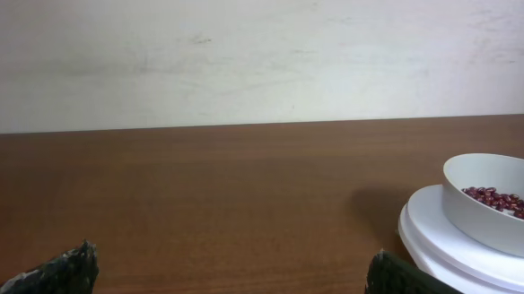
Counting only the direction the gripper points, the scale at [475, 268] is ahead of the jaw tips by 4.4 inches.
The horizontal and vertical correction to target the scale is 8.1 inches right and 4.7 inches down.
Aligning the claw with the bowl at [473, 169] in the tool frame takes 10.3 inches right and 3.0 inches down.
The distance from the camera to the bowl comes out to 12.6 inches.
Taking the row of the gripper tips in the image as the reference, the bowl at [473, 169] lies above it.
